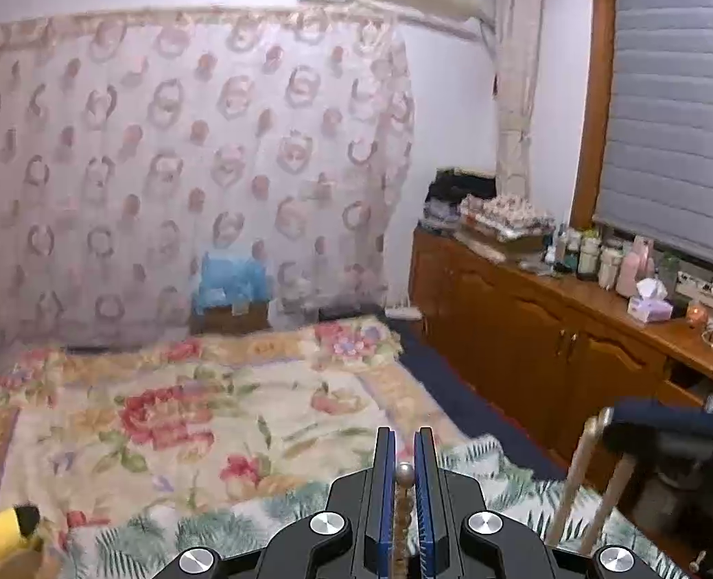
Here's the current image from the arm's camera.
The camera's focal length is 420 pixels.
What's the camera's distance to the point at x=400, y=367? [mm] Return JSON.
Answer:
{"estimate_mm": 1312}
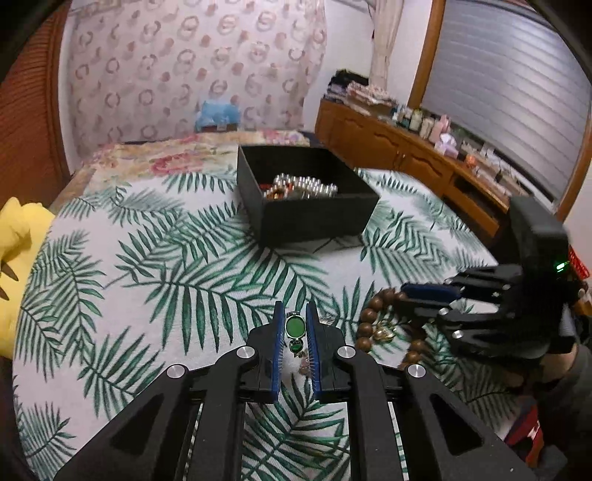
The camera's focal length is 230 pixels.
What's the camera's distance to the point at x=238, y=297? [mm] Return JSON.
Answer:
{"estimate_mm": 179}
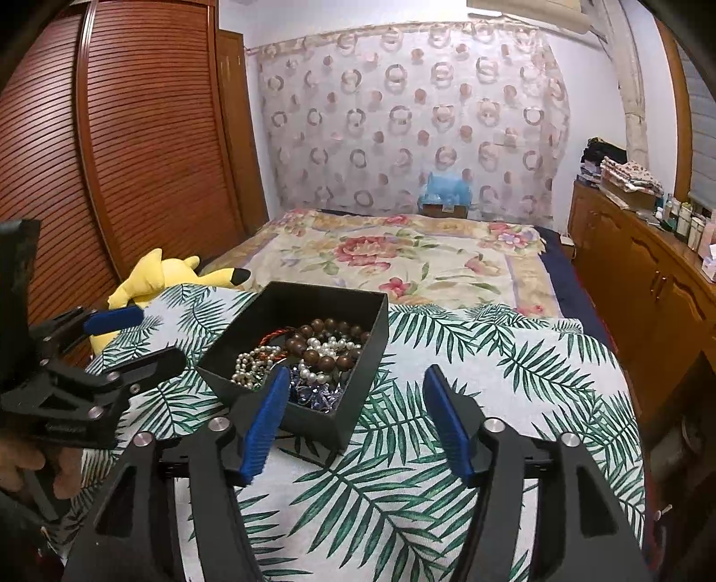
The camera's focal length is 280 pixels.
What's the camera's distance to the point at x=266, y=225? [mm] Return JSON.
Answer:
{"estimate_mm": 1419}
